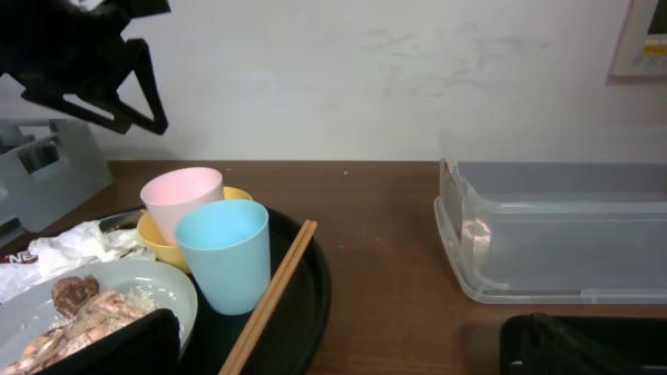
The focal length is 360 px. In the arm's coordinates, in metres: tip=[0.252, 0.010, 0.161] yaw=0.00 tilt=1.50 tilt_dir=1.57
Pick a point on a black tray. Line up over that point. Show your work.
Black tray: at (276, 366)
Going straight down, the gripper lands: below the image
Offset right in the image ≈ -0.061 m
Offset up in the image ≈ 0.114 m
Image right, in the arm's axes = (cos(yaw), sin(yaw)) = (cos(0.00), sin(0.00)) = (1.000, 0.000)
Image up, in the arm's axes = (-sin(yaw), cos(yaw)) = (0.000, 1.000)
Move = offset right × image right + offset up × image up = -0.061 × (1.000, 0.000) + 0.114 × (0.000, 1.000) = (-0.061, 0.114) m
New position = tip + move = (0.252, 0.010) + (-0.061, 0.114) = (0.191, 0.124) m
Length of the move = √((-0.061)² + 0.114²) = 0.129 m
Lined up already (within 0.02 m)? 0.129 ≥ 0.02, so no
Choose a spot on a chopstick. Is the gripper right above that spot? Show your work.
Chopstick: at (238, 349)
Going straight down, the gripper lands: below the image
Offset right in the image ≈ -0.090 m
Offset up in the image ≈ 0.119 m
Image right, in the arm's axes = (cos(yaw), sin(yaw)) = (cos(0.00), sin(0.00)) = (1.000, 0.000)
Image up, in the arm's axes = (-sin(yaw), cos(yaw)) = (0.000, 1.000)
Move = offset right × image right + offset up × image up = -0.090 × (1.000, 0.000) + 0.119 × (0.000, 1.000) = (-0.090, 0.119) m
New position = tip + move = (0.252, 0.010) + (-0.090, 0.119) = (0.162, 0.129) m
Length of the move = √((-0.090)² + 0.119²) = 0.149 m
Lined up (within 0.02 m)? 0.149 ≥ 0.02, so no
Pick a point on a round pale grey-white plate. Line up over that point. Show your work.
Round pale grey-white plate: at (26, 315)
Going straight down, the gripper lands: below the image
Offset right in the image ≈ -0.295 m
Offset up in the image ≈ 0.164 m
Image right, in the arm's axes = (cos(yaw), sin(yaw)) = (cos(0.00), sin(0.00)) = (1.000, 0.000)
Image up, in the arm's axes = (-sin(yaw), cos(yaw)) = (0.000, 1.000)
Move = offset right × image right + offset up × image up = -0.295 × (1.000, 0.000) + 0.164 × (0.000, 1.000) = (-0.295, 0.164) m
New position = tip + move = (0.252, 0.010) + (-0.295, 0.164) = (-0.043, 0.174) m
Length of the move = √((-0.295)² + 0.164²) = 0.338 m
Lined up already (within 0.02 m)? 0.338 ≥ 0.02, so no
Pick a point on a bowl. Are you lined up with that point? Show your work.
Bowl: at (167, 253)
Going straight down, the gripper lands: below the image
Offset right in the image ≈ -0.182 m
Offset up in the image ≈ 0.215 m
Image right, in the arm's axes = (cos(yaw), sin(yaw)) = (cos(0.00), sin(0.00)) = (1.000, 0.000)
Image up, in the arm's axes = (-sin(yaw), cos(yaw)) = (0.000, 1.000)
Move = offset right × image right + offset up × image up = -0.182 × (1.000, 0.000) + 0.215 × (0.000, 1.000) = (-0.182, 0.215) m
New position = tip + move = (0.252, 0.010) + (-0.182, 0.215) = (0.070, 0.225) m
Length of the move = √((-0.182)² + 0.215²) = 0.282 m
Lined up (within 0.02 m)? 0.282 ≥ 0.02, so no
